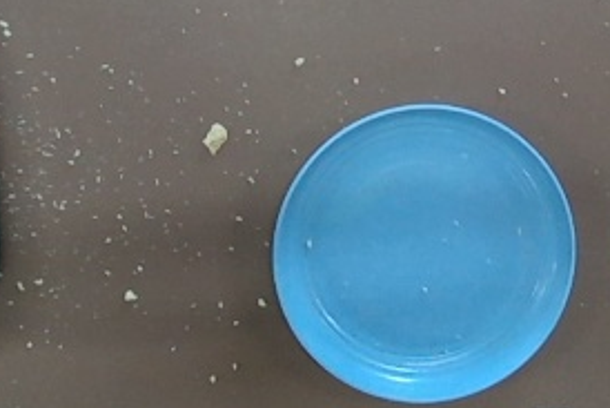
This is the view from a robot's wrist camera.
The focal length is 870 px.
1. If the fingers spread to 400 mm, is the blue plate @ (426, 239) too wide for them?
nope
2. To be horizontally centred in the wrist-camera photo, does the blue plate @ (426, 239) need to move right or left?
left
